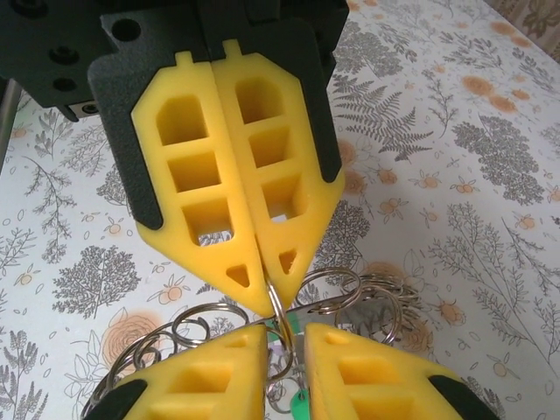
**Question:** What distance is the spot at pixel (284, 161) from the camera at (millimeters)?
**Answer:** 84 mm

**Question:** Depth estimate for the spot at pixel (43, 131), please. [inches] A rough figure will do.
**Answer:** 14 in

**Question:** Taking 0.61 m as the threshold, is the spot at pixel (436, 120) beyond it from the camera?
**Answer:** nope

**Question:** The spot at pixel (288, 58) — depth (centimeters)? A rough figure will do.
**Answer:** 8 cm

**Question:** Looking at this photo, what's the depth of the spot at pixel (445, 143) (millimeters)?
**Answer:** 377 mm

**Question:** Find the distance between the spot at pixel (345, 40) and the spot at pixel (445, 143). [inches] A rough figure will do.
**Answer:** 9 in

